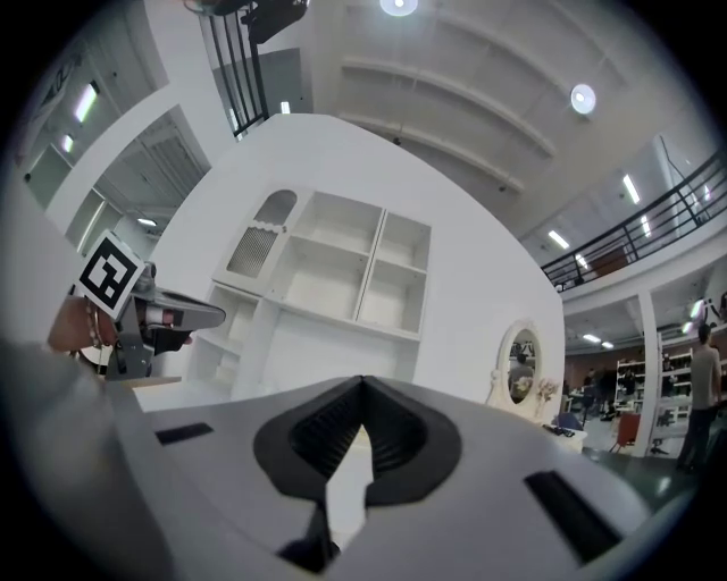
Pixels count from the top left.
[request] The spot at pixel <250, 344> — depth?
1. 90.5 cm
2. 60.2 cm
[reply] 2
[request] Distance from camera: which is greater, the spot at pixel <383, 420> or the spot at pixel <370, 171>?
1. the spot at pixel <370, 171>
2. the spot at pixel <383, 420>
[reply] 1
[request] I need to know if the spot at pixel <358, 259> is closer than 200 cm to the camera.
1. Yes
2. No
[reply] 1
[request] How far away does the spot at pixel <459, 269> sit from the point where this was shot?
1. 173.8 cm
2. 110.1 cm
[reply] 2
